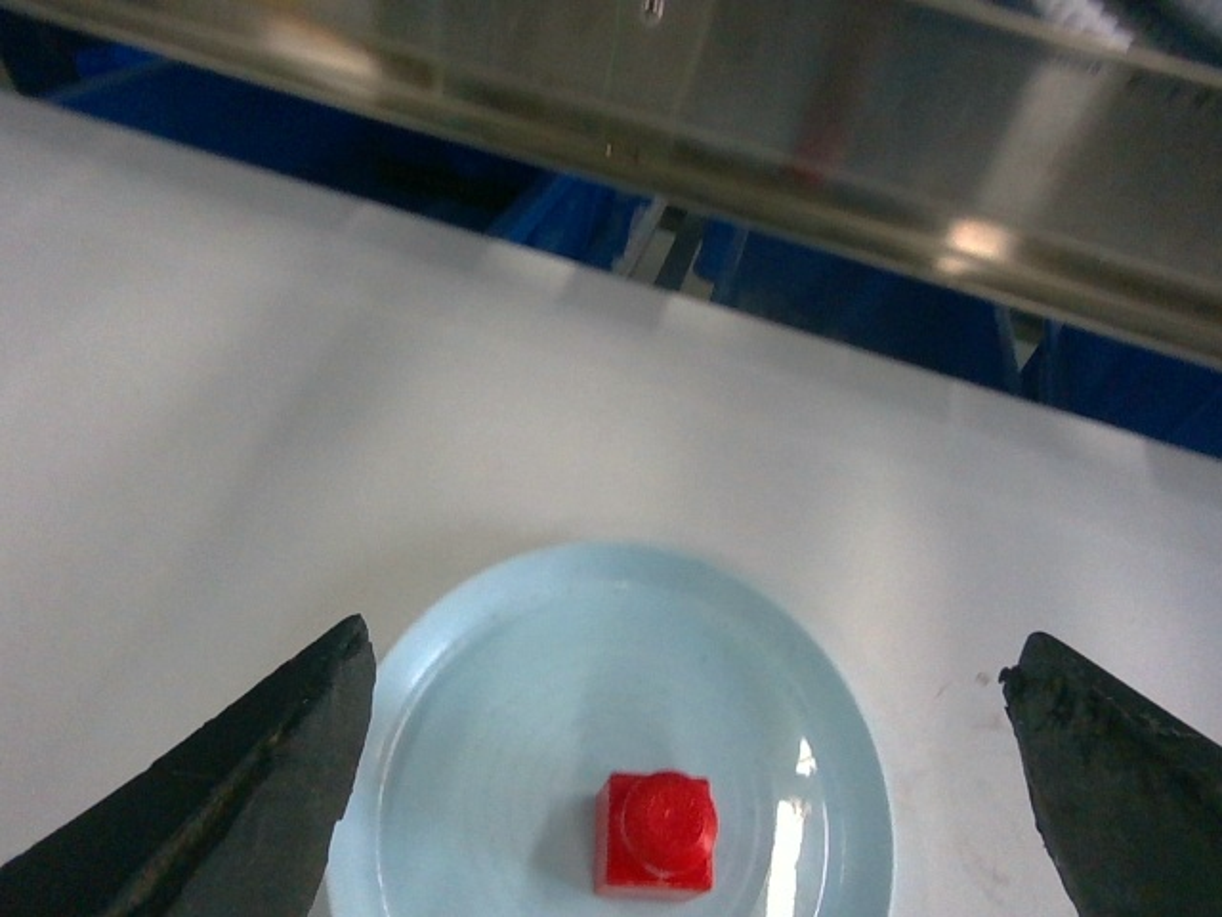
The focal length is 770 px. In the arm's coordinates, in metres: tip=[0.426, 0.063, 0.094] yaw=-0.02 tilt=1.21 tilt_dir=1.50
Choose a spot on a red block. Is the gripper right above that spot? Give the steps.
Red block: pixel (657, 830)
Spot straight below the gripper: (576, 899)
Error right in the picture ~ 0.016 m
Error up in the picture ~ 0.008 m
Picture right, in the arm's axes = (cos(yaw), sin(yaw)) = (cos(-0.02), sin(-0.02)) = (1.000, -0.020)
Picture up, in the arm's axes = (-sin(yaw), cos(yaw)) = (0.020, 1.000)
Move = error right * picture right + error up * picture up = 0.016 * (1.000, -0.020) + 0.008 * (0.020, 1.000) = (0.016, 0.008) m
Goal = tip + move = (0.426, 0.063) + (0.016, 0.008) = (0.442, 0.071) m
Distance to move = sqrt(0.016**2 + 0.008**2) = 0.018 m
Lined up (within 0.02 m)? 0.018 < 0.02, so yes
